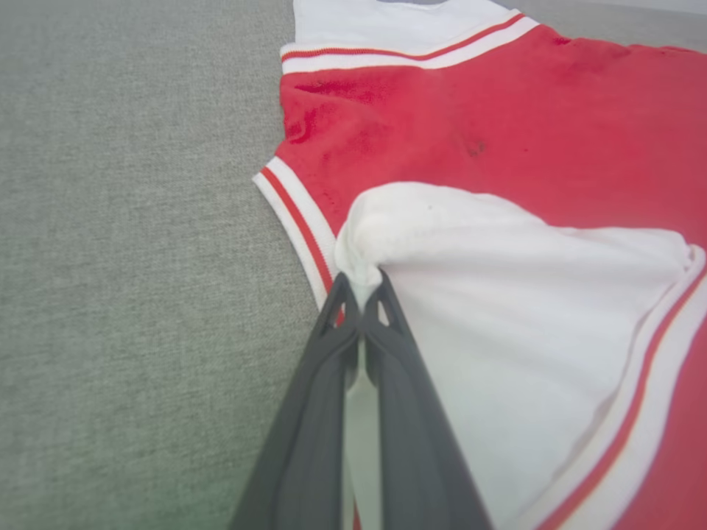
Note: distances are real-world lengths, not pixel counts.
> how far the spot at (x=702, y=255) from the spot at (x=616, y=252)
approximately 56 mm
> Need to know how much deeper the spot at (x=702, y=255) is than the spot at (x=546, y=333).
approximately 23 mm
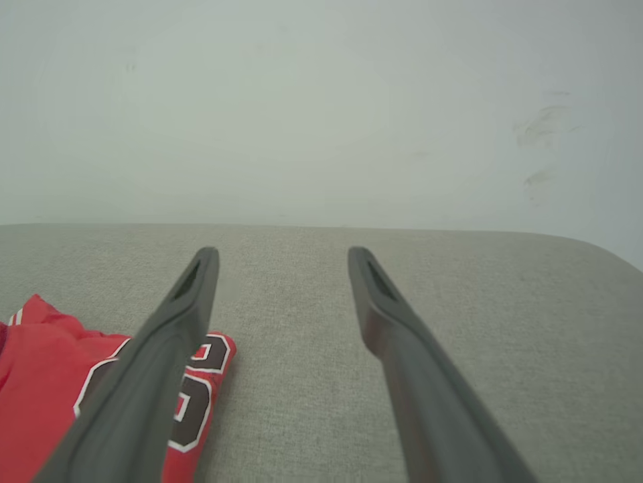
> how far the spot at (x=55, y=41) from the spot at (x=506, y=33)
approximately 818 mm
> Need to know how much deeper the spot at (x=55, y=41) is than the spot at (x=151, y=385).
approximately 501 mm
